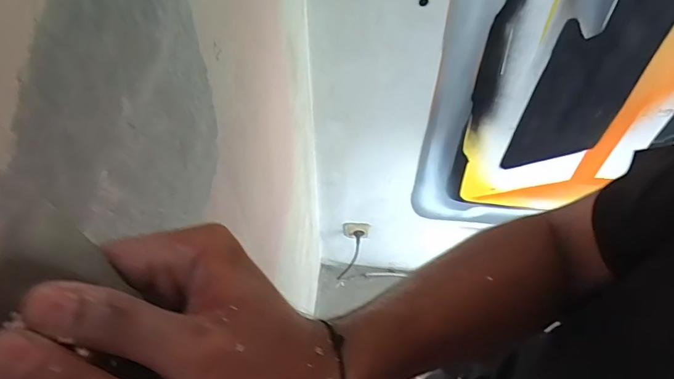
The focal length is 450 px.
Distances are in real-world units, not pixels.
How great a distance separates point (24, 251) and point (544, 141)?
1.061m

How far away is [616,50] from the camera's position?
2.750ft

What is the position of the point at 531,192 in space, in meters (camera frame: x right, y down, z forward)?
(0.516, 0.009, 1.185)

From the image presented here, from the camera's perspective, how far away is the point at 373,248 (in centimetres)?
150.7

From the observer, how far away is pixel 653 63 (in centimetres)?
86.7

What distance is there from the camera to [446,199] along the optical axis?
125.6 centimetres

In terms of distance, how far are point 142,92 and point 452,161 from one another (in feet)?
3.129

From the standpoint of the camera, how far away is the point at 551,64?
0.862 metres

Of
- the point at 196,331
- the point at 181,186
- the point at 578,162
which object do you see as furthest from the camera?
the point at 578,162

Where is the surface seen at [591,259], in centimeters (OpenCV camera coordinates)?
(17.2, 4.7, 30.1)

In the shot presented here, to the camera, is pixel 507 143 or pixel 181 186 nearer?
pixel 181 186

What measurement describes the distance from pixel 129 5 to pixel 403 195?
1084mm

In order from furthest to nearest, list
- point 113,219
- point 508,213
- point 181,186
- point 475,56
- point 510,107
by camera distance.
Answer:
point 508,213 → point 510,107 → point 475,56 → point 181,186 → point 113,219

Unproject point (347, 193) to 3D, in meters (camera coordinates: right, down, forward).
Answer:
(0.030, 0.011, 1.246)

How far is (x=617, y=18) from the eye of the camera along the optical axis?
78.6 centimetres

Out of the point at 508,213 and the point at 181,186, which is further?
the point at 508,213

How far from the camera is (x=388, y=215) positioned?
1.343 meters

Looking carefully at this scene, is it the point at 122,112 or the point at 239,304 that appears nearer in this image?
the point at 239,304

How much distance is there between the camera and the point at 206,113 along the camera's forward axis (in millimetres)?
343

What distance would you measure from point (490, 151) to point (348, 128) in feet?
1.147

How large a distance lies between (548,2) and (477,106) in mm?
244

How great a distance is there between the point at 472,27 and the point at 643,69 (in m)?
0.373

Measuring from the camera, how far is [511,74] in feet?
2.936
